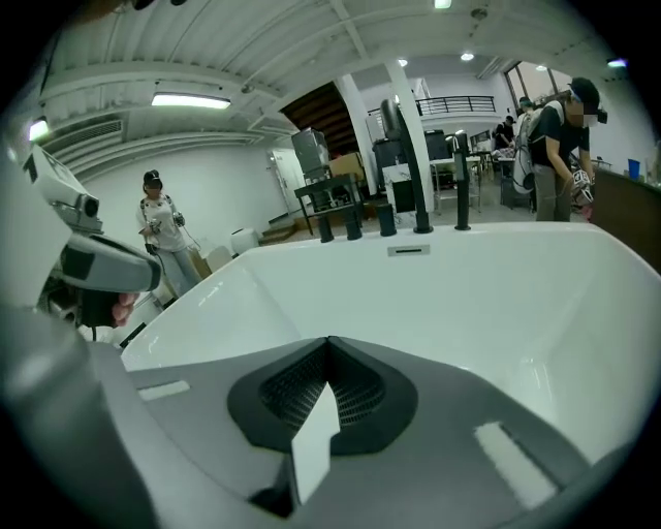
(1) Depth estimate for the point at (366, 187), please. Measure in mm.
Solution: Approx. 2784 mm
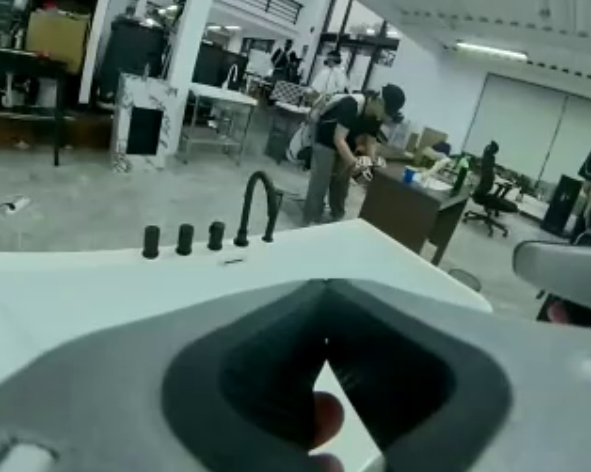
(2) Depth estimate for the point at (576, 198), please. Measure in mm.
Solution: Approx. 3685 mm
